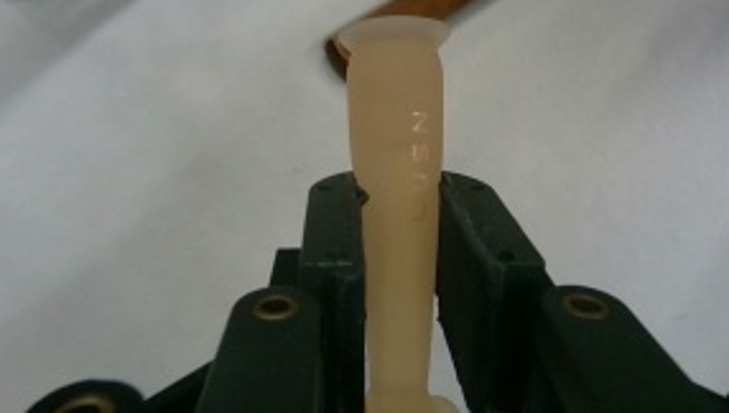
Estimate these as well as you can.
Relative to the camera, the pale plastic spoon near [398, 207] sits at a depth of 83 mm.
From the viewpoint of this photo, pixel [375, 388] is 86 mm away.
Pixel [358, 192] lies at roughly 87 mm from the camera.
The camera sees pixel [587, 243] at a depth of 176 mm.
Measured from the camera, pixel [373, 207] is 84 mm away.
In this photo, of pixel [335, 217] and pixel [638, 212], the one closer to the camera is pixel [335, 217].
